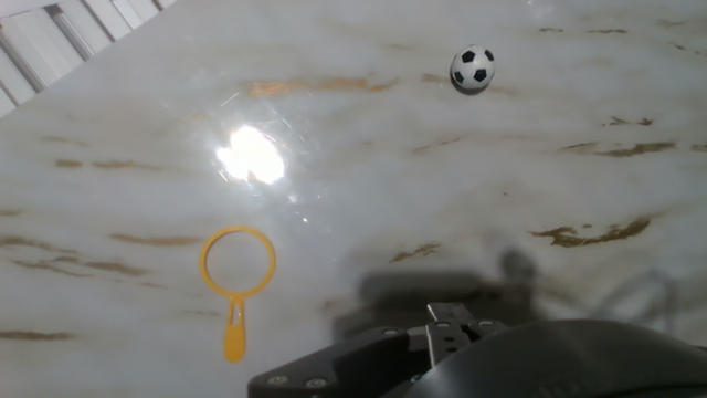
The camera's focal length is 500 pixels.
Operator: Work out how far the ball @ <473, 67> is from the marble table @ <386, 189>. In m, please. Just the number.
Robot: 0.121
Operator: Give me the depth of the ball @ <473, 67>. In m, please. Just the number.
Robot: 0.404
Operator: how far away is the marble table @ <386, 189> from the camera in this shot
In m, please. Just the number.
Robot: 0.425
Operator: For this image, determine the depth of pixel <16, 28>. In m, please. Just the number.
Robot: 0.399
